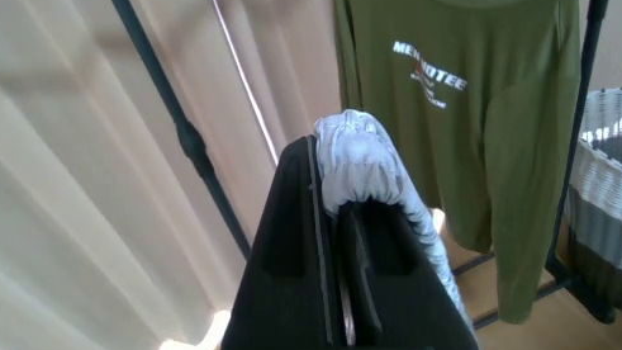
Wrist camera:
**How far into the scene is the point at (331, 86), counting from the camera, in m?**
~0.89 m

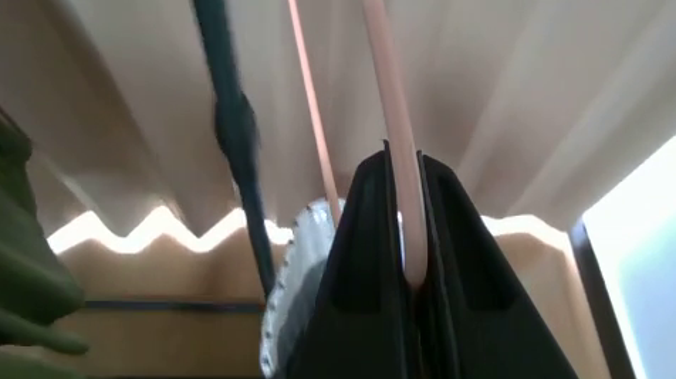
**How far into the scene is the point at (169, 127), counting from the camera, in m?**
~0.78 m

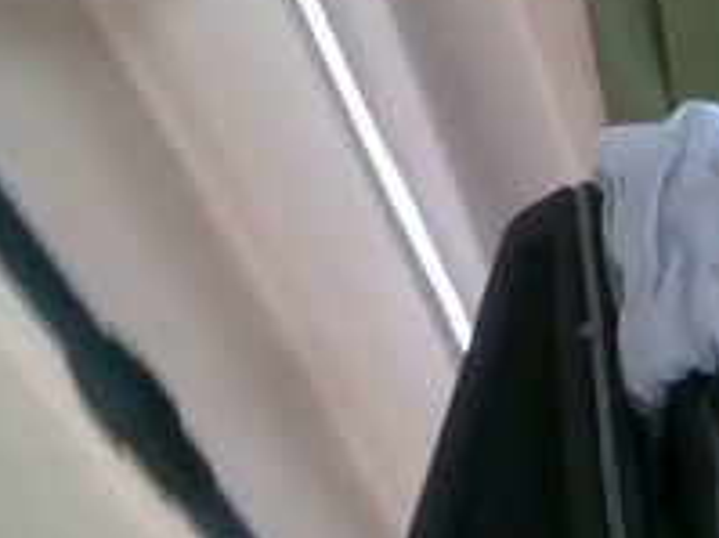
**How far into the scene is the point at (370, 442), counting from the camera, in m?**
~0.90 m

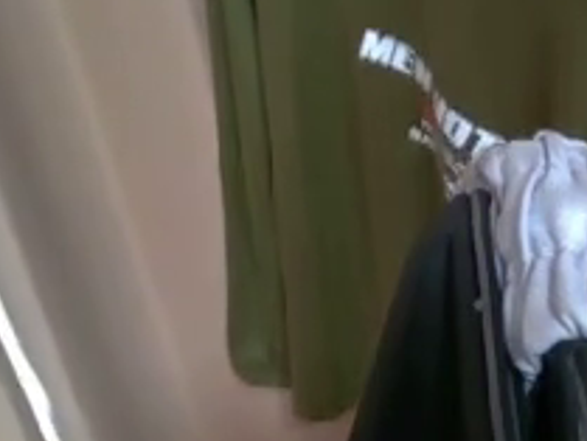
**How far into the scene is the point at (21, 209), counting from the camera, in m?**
~0.66 m

